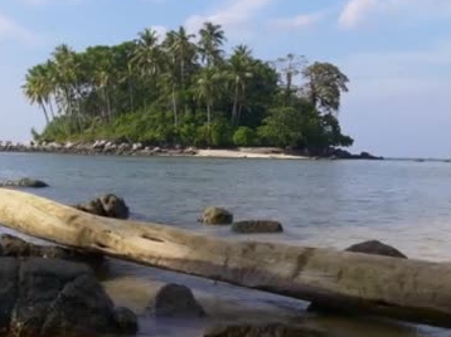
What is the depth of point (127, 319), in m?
5.352
